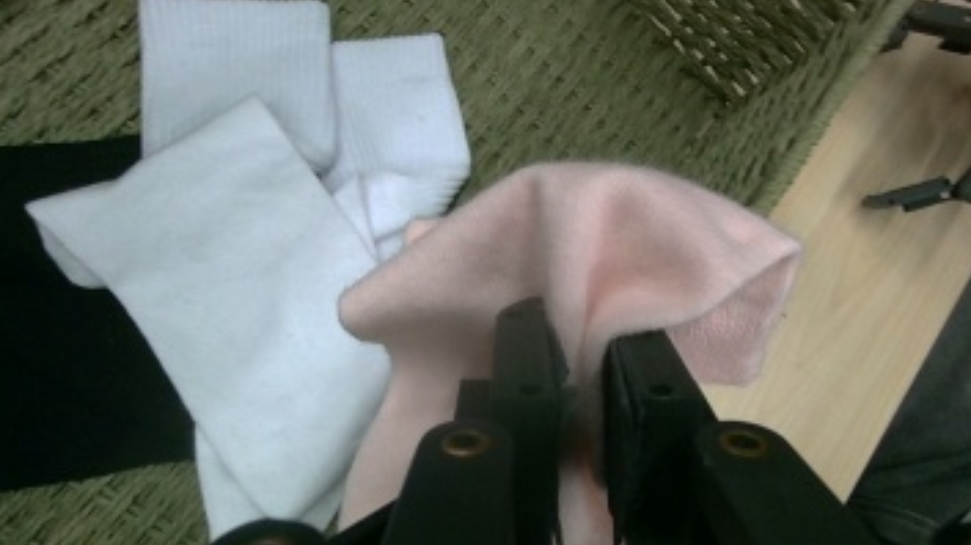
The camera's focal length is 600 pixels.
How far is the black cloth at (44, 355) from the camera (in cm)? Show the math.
Physical span: about 12.0 cm
Edge pixels: (11, 147), (64, 481)
Apparent span = sqrt((64 - 11)^2 + (481 - 147)^2) = 338 px
Distance from the camera = focal length * physical span / apparent span = 600 * 12.0 / 338 = 21.3 cm
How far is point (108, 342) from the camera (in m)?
0.206
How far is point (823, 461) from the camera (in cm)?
32.2
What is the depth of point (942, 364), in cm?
43.6
